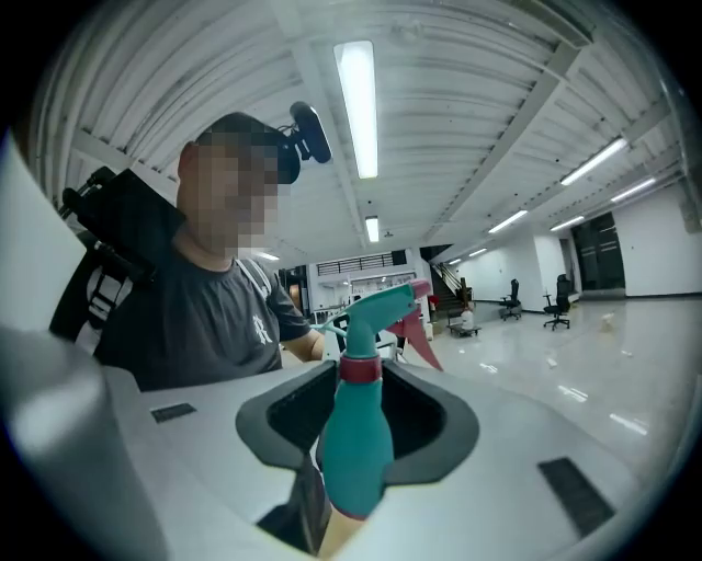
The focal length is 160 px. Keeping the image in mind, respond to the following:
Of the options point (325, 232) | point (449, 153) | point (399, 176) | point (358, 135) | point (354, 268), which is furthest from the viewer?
point (354, 268)

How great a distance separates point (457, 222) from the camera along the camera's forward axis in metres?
3.43

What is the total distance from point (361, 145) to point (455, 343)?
4004mm

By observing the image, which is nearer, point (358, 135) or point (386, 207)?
point (358, 135)

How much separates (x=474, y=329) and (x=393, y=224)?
319.6 cm

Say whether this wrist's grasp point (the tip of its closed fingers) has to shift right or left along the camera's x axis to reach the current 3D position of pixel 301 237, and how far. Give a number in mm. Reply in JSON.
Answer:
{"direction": "left", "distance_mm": 1253}

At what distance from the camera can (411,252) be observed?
454.5 centimetres

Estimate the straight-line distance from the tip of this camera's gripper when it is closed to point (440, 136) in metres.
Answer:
2.20

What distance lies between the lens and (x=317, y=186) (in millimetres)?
2051

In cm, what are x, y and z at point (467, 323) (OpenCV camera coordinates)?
(276.2, 105.7, 356.6)

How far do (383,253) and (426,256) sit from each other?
163.8 centimetres

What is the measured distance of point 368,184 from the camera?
214.5 cm

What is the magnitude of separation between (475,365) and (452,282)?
3431mm

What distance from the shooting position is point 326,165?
168.4cm

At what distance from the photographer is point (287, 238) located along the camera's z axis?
3.60 metres

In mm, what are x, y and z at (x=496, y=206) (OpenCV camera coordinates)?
(3025, -1607, 2749)

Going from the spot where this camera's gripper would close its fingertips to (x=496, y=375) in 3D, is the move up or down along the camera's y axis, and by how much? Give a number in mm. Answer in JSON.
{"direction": "down", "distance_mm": 1321}

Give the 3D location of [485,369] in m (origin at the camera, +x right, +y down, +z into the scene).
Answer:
(2.015, 1.385, 2.001)

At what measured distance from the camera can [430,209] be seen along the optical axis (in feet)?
9.87

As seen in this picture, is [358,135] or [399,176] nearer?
[358,135]

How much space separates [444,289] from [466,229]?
2.10 m

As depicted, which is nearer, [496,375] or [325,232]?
[496,375]

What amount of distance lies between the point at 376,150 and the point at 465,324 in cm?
414.5

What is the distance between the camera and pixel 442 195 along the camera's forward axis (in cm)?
250.4

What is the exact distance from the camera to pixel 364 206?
274.0 cm

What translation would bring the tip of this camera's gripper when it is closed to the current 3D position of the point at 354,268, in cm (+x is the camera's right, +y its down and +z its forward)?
(-1.8, -39.7, 460.9)

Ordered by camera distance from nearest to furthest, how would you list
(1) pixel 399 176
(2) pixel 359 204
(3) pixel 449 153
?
(3) pixel 449 153 < (1) pixel 399 176 < (2) pixel 359 204
